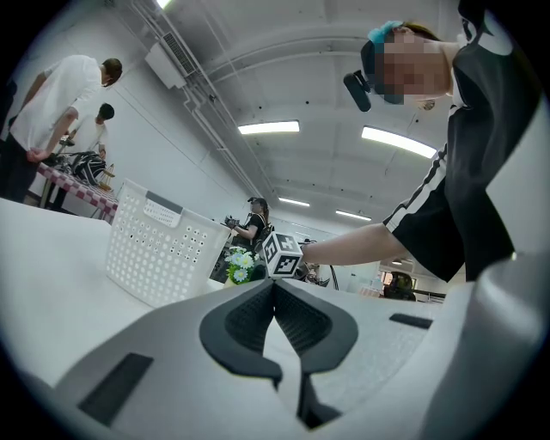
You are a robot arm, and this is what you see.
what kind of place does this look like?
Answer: a big indoor workspace with white walls
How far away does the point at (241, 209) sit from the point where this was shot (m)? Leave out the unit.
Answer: 5.00
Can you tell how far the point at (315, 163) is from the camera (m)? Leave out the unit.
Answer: 3.61
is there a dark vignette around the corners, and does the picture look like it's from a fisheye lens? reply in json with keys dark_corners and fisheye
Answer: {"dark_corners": true, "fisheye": true}
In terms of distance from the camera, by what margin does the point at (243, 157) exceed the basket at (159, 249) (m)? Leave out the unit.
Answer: 3.79
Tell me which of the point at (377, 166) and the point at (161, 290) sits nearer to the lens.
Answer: point at (161, 290)
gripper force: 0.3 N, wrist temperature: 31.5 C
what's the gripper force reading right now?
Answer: 0.3 N
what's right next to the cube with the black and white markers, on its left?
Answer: a small bunch of white flowers with green leaves is next to it.
